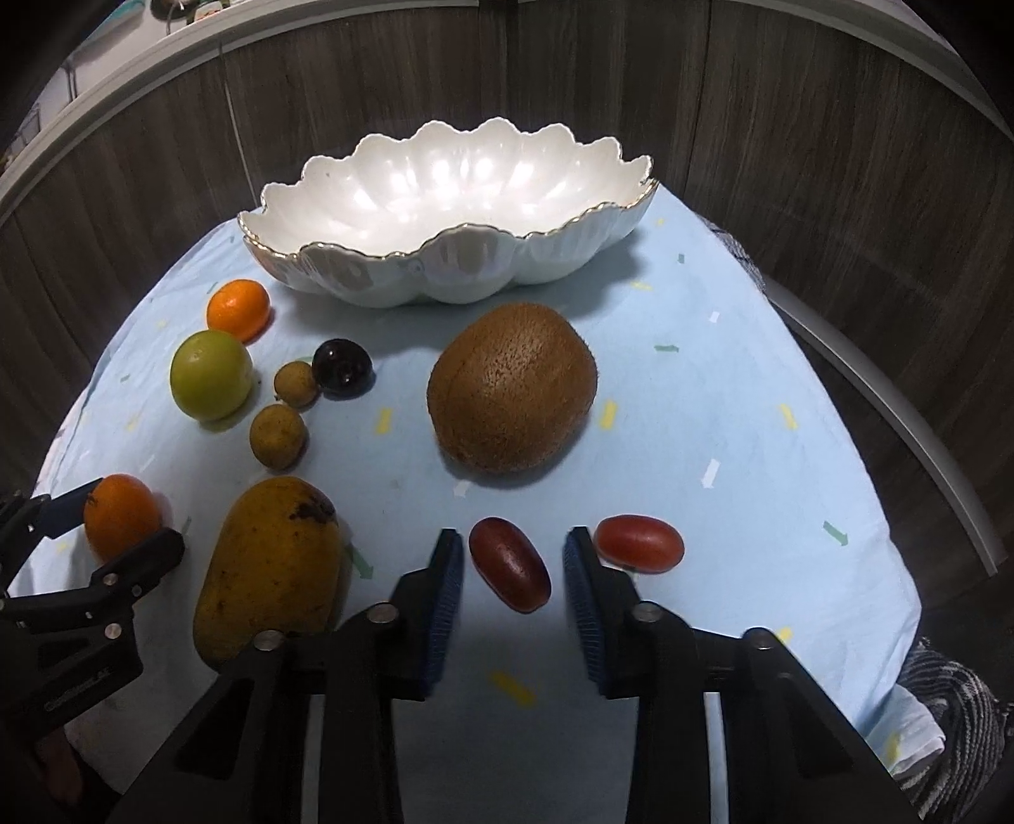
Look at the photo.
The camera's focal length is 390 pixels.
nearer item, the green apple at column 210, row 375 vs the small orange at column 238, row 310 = The green apple.
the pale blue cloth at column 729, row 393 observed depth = 166 mm.
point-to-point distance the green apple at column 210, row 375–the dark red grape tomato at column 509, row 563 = 159 mm.
